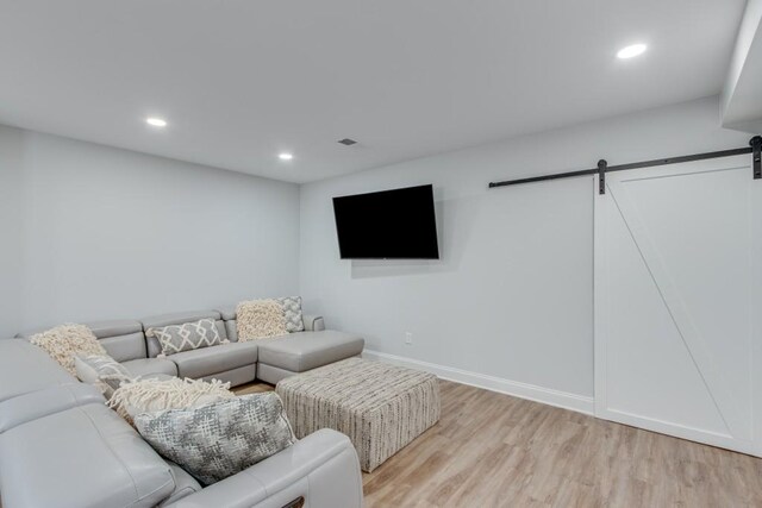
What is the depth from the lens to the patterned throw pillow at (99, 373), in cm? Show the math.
Edge pixels: (75, 356), (120, 385)
Physical span across the view ≈ 26.5 cm
Span in pixels = sqrt((120 - 75)^2 + (385 - 356)^2) = 54 px
Focal length ≈ 370 px
Depth = focal length * physical span / span in pixels = 370 * 26.5 / 54 = 181.6 cm
